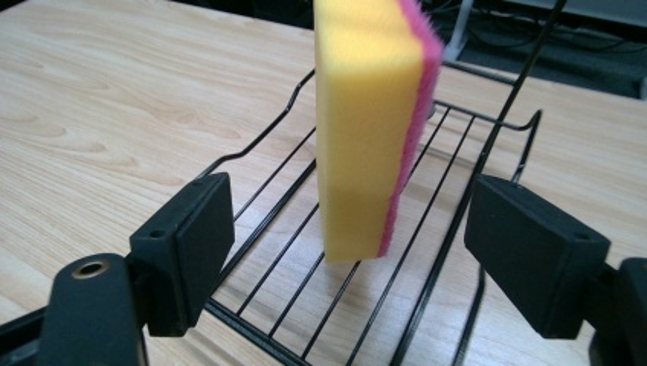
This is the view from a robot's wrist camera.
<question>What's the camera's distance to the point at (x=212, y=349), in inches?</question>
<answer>Around 6.8 inches.</answer>
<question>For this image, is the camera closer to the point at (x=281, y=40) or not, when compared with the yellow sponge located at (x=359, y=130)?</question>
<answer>No.</answer>
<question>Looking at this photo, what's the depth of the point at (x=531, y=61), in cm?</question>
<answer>I'd say 18.8 centimetres.</answer>
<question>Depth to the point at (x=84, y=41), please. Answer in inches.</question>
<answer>The point at (x=84, y=41) sits about 15.1 inches away.</answer>
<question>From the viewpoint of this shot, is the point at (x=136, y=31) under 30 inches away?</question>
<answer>Yes.</answer>
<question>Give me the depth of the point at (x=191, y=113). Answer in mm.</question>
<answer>That's 294 millimetres.</answer>
